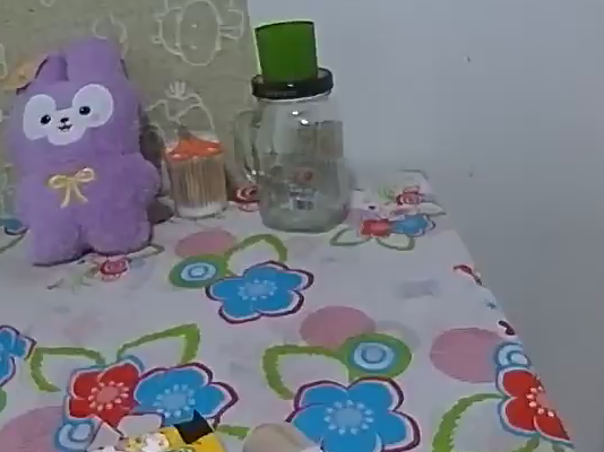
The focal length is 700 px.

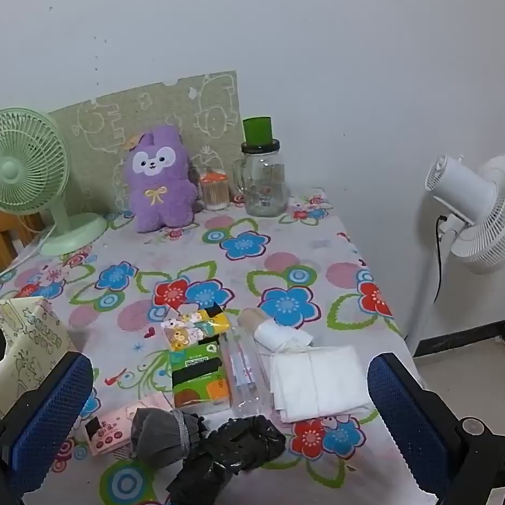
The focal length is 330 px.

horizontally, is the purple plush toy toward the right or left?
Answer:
Left.
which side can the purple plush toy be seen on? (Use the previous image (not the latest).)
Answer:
Left.
